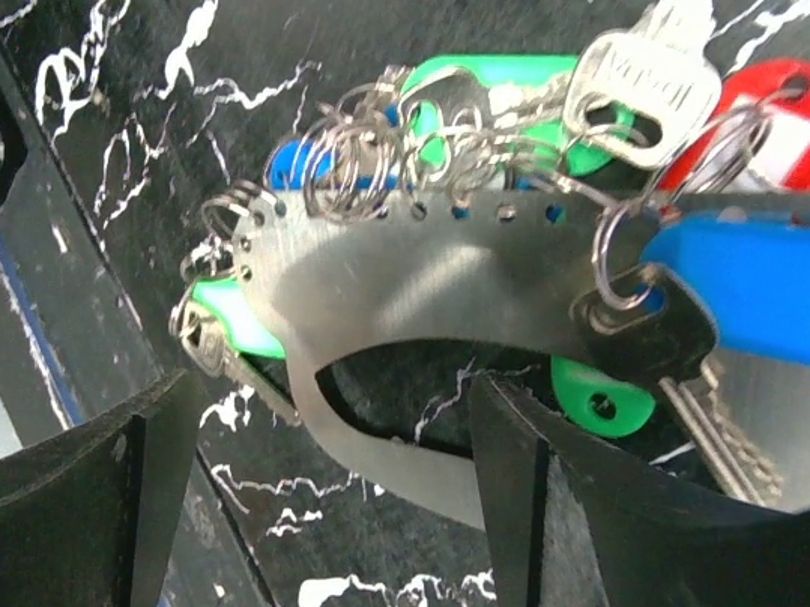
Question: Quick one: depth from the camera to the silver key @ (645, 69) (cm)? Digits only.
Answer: 11.4

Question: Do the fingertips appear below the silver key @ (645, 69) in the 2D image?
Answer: yes

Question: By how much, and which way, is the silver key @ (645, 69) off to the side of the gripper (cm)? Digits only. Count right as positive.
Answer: +5.7

